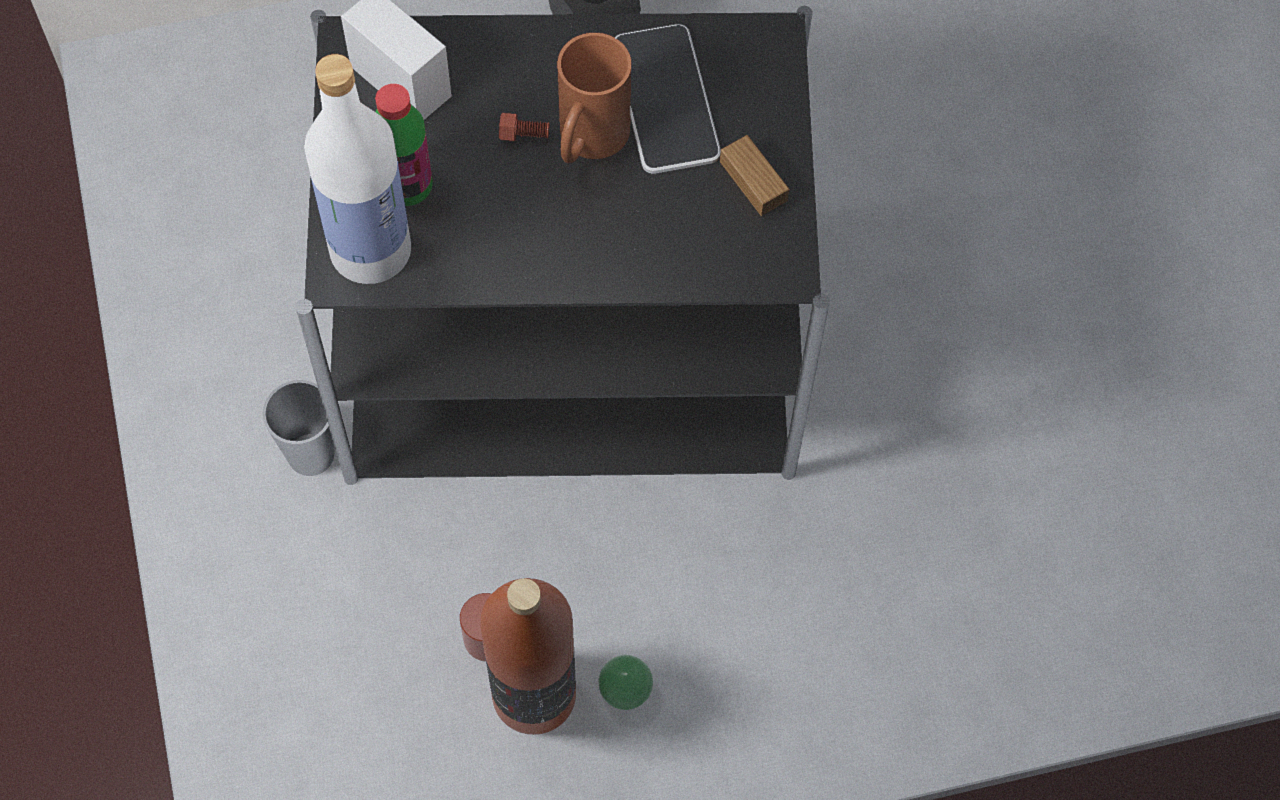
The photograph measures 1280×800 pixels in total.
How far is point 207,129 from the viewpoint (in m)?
2.608

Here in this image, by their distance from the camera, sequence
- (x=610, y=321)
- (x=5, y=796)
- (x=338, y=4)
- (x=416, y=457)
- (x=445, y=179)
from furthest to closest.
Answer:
(x=5, y=796) → (x=338, y=4) → (x=416, y=457) → (x=610, y=321) → (x=445, y=179)

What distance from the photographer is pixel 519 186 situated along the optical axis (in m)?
2.106

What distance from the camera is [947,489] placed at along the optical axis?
7.975 feet

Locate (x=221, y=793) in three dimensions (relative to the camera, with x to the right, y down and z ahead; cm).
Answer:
(-42.8, 40.2, 228.1)

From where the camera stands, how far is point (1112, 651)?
2357 millimetres

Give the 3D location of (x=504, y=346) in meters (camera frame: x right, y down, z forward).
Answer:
(-0.137, -0.054, 2.263)

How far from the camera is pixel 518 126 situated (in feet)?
6.932

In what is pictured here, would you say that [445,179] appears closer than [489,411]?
Yes

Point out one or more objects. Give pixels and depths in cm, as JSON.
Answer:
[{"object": "mug", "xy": [594, 112], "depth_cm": 204.4}, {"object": "bottle", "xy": [530, 655], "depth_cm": 209.2}]

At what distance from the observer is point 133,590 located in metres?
3.103

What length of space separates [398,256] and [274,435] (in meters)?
0.364

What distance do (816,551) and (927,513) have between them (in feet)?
0.426

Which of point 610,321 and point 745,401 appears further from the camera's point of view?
point 745,401

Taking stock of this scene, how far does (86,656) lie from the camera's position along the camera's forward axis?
3.063 m

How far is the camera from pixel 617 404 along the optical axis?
246.2 centimetres

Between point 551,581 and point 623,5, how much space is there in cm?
64.7

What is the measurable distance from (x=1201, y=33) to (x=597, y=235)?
3.193 ft
